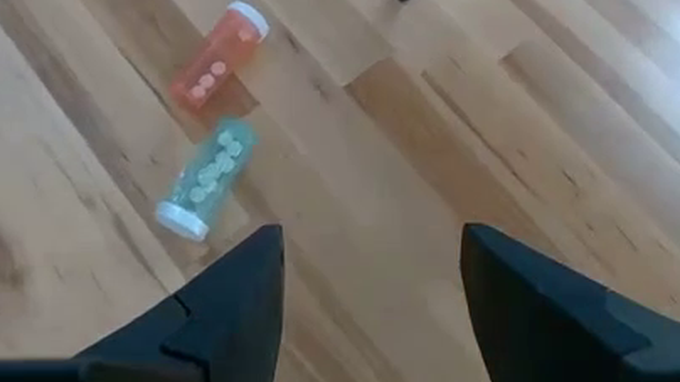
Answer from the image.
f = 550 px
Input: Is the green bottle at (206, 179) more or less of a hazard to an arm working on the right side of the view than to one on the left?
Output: less
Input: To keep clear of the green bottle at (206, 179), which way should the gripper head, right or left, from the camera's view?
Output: right
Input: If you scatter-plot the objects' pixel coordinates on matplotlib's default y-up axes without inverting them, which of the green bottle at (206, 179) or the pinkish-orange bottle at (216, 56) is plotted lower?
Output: the pinkish-orange bottle
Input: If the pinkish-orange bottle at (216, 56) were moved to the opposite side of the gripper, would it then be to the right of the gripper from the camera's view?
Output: yes
